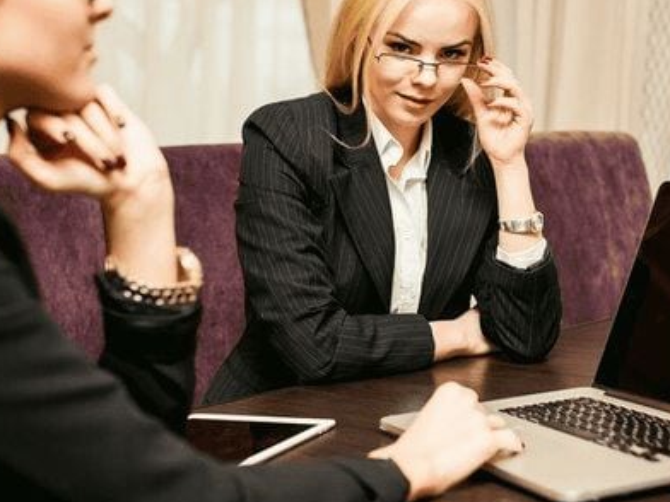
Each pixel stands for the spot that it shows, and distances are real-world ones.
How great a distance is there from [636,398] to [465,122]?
909mm

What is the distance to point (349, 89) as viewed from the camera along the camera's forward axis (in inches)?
84.4

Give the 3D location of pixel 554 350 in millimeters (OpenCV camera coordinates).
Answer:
(350, 159, 1934)

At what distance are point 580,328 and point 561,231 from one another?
57cm

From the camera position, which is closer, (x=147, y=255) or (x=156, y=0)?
(x=147, y=255)

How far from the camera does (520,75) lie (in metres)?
3.44

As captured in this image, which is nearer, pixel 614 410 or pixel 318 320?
pixel 614 410

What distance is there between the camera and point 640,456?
1.18 metres

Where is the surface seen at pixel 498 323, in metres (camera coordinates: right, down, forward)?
(0.25, 0.11, 1.87)

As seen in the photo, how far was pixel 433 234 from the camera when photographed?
2080mm

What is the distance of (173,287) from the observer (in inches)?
51.4

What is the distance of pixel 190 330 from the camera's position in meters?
1.30

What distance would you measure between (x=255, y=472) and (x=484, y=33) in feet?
4.00

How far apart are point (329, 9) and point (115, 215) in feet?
8.44

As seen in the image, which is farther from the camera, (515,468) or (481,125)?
(481,125)

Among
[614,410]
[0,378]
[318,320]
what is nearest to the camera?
[0,378]

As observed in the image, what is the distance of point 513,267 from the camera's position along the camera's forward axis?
75.8 inches

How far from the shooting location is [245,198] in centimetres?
197

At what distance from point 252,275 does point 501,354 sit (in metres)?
0.41

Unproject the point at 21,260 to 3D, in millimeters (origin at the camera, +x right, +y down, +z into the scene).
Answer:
(-243, 7, 981)

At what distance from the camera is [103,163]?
132 cm

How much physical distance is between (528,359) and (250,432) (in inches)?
24.1

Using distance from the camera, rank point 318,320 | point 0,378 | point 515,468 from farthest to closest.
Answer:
point 318,320, point 515,468, point 0,378
